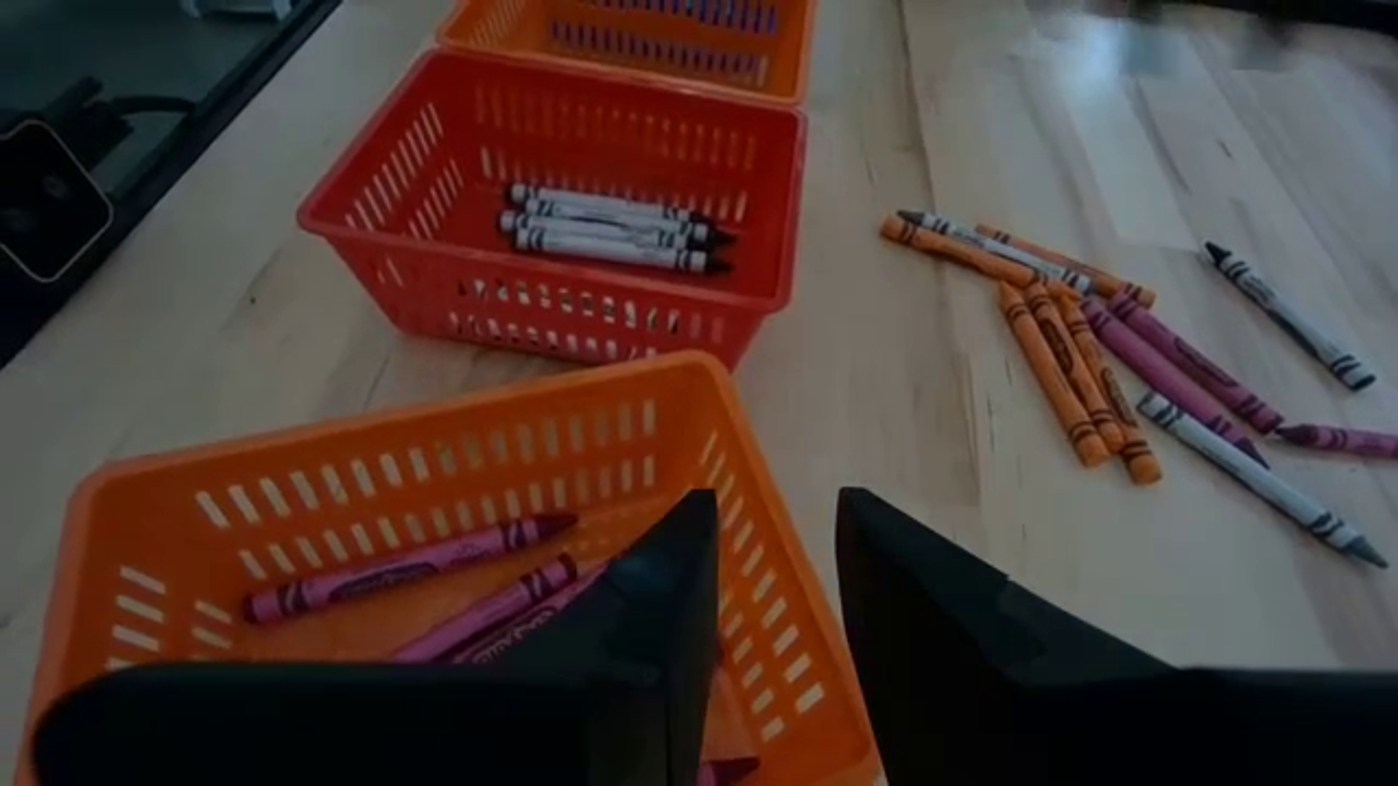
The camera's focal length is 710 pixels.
> Which one is deeper in the image, the purple crayon seen at x=1119, y=337 or the orange basket seen at x=215, y=520?
The purple crayon is deeper.
> Edge to edge, how wide is the red basket seen at x=492, y=121? A rough figure will do.
Probably around 15cm.
> How far apart, point to point, are the orange crayon seen at x=1084, y=437 and the red basket seen at x=492, y=121? A rough figure will do.
It's about 27cm.
> What is the distance between the camera and the red basket seen at x=492, y=121? A rough figure will do.
I'd say 30cm.
